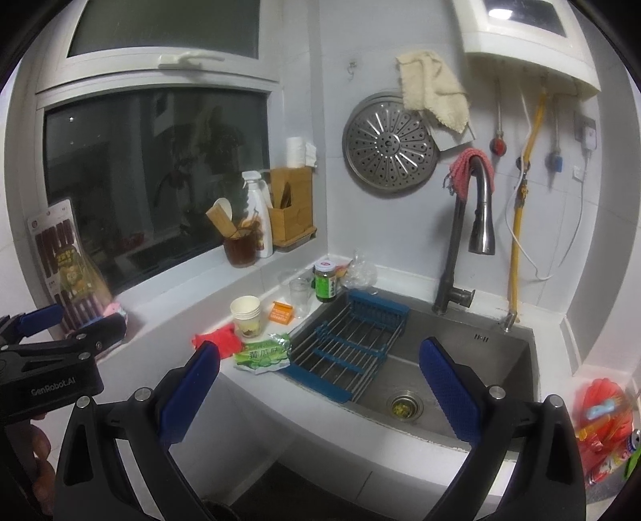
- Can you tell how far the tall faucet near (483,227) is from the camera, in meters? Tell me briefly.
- It's 0.357 metres away.
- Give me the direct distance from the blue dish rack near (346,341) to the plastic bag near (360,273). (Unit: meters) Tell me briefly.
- roughly 0.224 metres
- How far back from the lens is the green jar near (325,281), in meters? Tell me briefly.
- About 0.698 metres.
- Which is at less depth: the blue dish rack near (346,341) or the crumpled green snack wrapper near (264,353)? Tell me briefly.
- The crumpled green snack wrapper is in front.
